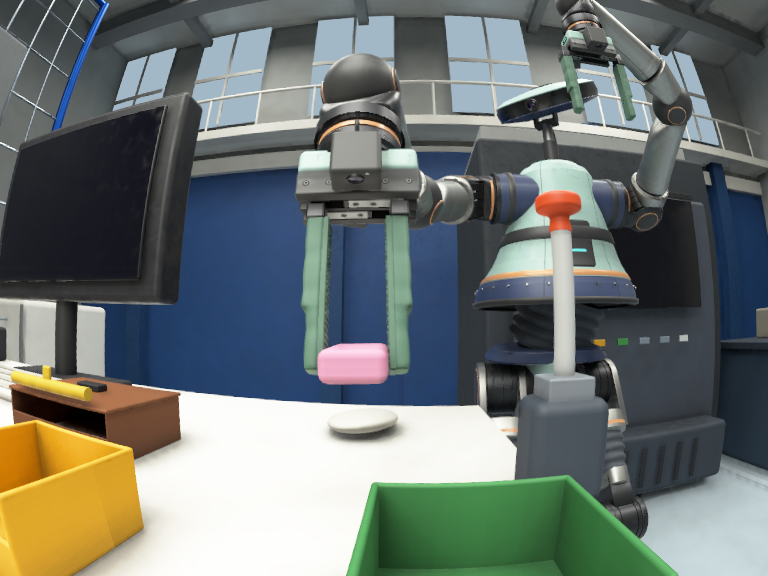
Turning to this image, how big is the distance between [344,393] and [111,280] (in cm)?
313.9

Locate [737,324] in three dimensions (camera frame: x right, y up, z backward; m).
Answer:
(3.933, -0.406, -3.138)

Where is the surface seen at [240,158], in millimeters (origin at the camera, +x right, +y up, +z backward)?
(-1493, 1347, -3774)

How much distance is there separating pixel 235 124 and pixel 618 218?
4.161 metres

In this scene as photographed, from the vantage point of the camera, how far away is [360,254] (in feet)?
12.005

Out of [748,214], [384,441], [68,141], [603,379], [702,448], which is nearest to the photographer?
[384,441]

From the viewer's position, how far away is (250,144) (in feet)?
12.275

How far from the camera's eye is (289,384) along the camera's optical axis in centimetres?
357.7

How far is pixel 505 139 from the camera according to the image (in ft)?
6.228

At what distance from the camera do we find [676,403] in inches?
62.99

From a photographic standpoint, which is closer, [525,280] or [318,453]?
[318,453]

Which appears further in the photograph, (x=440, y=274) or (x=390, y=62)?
(x=390, y=62)

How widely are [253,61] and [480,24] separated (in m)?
2.685

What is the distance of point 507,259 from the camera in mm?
804

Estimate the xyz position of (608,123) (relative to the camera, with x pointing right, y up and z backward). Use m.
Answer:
(2.454, 1.798, -3.576)

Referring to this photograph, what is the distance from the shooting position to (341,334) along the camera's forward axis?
3.441 metres

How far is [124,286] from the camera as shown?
0.552 metres

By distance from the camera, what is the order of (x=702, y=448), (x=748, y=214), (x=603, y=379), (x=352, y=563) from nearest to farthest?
(x=352, y=563) < (x=603, y=379) < (x=702, y=448) < (x=748, y=214)

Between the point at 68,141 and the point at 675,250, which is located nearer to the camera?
the point at 68,141

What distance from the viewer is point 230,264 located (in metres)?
3.741

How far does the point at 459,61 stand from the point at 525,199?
375.6 cm

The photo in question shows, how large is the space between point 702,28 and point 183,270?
656.6 cm

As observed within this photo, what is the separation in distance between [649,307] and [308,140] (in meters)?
3.335
